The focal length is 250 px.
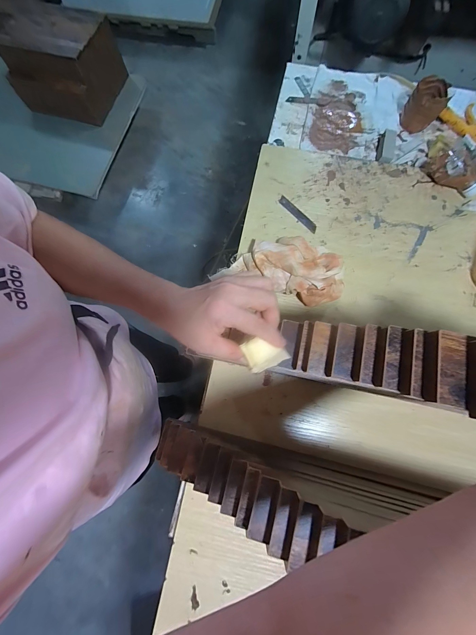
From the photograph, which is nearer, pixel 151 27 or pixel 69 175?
pixel 69 175

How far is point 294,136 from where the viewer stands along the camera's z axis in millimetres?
555

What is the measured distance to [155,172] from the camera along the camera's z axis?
159.5 cm

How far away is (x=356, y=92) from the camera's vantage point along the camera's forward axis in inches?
22.46

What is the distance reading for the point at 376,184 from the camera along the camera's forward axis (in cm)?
51.1

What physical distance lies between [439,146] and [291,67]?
1.242 feet

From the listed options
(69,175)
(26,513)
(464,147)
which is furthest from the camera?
(69,175)

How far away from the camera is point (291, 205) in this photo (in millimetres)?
505

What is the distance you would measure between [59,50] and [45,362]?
75.05 inches

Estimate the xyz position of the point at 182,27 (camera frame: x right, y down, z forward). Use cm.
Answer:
(-35.9, -188.3, 164.8)

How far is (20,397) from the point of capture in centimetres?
18.5

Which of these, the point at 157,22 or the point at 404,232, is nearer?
the point at 404,232

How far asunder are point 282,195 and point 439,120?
1.359ft

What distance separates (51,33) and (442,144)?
1.953 metres

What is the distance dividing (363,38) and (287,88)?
543mm

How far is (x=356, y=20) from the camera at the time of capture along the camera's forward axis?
798 millimetres

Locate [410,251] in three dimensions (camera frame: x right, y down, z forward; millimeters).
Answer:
(325, -125, 478)

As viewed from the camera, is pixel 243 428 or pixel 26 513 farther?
pixel 243 428

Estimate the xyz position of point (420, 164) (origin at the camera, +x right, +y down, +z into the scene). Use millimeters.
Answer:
(381, -319, 528)

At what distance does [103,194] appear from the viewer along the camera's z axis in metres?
1.583

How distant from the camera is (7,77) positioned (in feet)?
4.829

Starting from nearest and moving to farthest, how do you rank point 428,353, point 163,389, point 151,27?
point 428,353 → point 163,389 → point 151,27

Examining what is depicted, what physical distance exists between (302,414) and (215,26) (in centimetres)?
234.5
